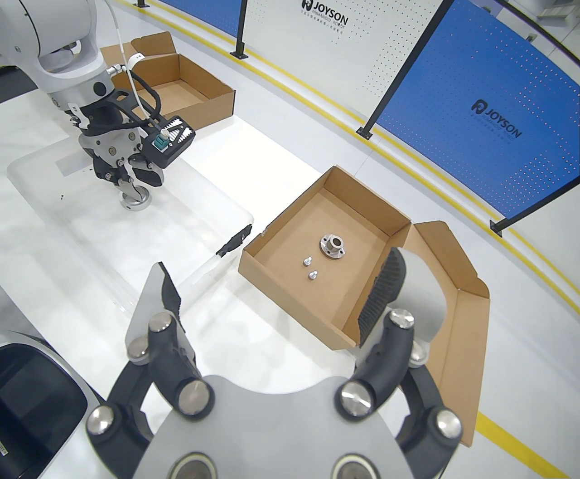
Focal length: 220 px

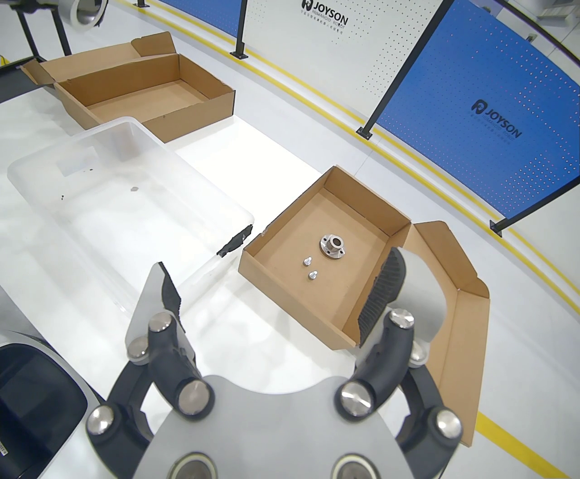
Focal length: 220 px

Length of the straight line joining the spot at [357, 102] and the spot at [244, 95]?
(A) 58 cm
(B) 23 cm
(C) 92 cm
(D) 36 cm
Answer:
C
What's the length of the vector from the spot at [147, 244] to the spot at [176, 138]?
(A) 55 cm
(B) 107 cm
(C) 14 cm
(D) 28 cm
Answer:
D
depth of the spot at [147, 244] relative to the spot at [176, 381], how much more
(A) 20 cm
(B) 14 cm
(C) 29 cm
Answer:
C
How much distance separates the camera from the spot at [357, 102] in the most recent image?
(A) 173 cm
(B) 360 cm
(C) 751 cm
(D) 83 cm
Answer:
A
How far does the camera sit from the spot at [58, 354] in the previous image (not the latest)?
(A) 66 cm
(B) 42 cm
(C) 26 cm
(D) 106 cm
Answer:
C
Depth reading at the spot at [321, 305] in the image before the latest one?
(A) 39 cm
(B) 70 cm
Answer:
A
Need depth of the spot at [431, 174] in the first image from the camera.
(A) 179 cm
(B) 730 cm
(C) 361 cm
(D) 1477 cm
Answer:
A
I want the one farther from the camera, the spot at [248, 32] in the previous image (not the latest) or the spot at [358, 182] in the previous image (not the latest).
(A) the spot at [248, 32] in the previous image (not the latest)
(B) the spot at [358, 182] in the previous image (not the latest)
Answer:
A
